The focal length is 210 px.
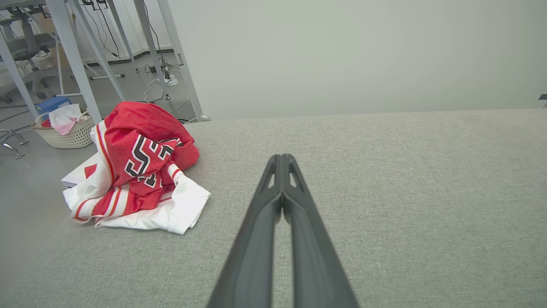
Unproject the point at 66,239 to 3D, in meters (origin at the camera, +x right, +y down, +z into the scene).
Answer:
(-0.276, 0.123, 0.265)

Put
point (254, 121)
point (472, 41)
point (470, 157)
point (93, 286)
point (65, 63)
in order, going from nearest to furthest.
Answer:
point (93, 286)
point (470, 157)
point (254, 121)
point (472, 41)
point (65, 63)

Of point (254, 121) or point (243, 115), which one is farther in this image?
point (243, 115)

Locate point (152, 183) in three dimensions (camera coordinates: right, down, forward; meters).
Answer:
(-0.152, 0.046, 0.262)

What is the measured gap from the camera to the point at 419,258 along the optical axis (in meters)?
0.202

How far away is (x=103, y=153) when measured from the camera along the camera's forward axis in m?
0.248

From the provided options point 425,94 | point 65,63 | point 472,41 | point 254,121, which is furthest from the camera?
point 65,63

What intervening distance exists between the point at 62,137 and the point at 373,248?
4.790 feet

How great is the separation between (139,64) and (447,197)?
3014 millimetres

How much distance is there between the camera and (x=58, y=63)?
68.59 inches

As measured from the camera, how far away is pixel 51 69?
75.17 inches

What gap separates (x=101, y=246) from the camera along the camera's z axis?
0.812 feet

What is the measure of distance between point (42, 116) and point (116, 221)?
1.396 m

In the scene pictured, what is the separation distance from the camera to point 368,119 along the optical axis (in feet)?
1.404

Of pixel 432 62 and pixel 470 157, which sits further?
pixel 432 62

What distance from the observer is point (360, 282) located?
19.4 centimetres

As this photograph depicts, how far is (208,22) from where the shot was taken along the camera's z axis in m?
0.560

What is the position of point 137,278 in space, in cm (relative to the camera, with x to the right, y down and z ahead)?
(-14.3, 13.9, 21.5)

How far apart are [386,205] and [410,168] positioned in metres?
0.082

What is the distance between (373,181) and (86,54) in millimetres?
3237

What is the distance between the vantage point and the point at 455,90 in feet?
2.037

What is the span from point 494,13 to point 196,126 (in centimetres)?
79.0

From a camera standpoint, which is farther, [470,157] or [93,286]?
[470,157]
